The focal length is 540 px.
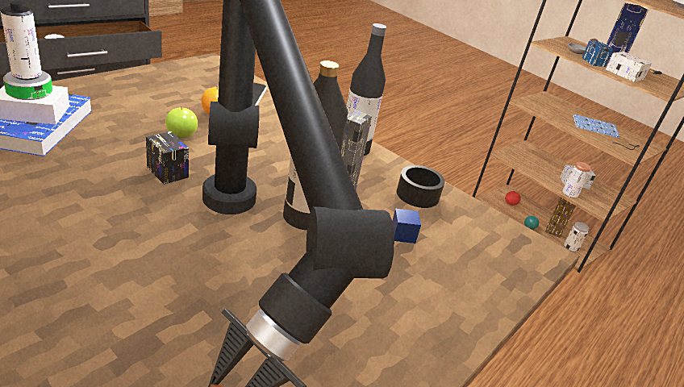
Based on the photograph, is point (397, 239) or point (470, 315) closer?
point (470, 315)

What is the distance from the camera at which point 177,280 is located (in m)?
0.857

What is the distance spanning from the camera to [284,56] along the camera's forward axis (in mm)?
737

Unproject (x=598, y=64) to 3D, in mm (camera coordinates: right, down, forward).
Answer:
(1005, -508, 2123)

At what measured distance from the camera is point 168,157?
1037mm

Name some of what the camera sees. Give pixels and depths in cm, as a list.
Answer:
- can (21, 43): 104.0 cm
- box (35, 108): 109.1 cm
- cube (406, 226): 101.5 cm
- bottle (369, 82): 118.3 cm

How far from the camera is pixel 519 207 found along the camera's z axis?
2.719m

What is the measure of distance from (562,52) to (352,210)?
1939 millimetres

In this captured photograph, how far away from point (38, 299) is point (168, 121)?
0.514 meters

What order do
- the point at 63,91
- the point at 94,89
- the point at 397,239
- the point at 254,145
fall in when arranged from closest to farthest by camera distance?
the point at 254,145 < the point at 397,239 < the point at 63,91 < the point at 94,89

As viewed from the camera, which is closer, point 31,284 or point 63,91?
point 31,284

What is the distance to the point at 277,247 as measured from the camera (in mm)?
964

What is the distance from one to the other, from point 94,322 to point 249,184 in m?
0.389

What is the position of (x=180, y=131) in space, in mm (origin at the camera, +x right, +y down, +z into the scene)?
(-355, -136, 1188)

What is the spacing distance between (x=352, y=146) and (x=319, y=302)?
50.4cm

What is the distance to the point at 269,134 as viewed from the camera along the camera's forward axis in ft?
4.281

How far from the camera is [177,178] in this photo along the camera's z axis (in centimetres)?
107.7

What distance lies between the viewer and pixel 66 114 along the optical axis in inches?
45.61
